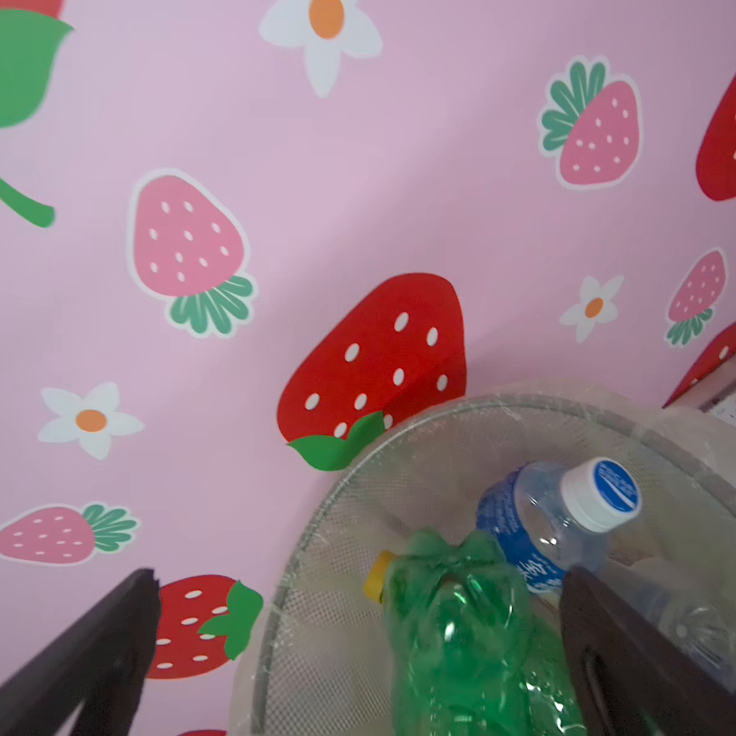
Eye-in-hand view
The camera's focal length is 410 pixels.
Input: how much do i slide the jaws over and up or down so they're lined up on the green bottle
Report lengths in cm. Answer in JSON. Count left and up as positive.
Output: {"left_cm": -6.7, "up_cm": -15.1}
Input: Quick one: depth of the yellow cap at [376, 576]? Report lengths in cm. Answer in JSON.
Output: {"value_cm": 27.3}
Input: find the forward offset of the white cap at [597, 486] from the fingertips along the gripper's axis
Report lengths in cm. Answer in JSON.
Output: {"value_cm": 9.3}
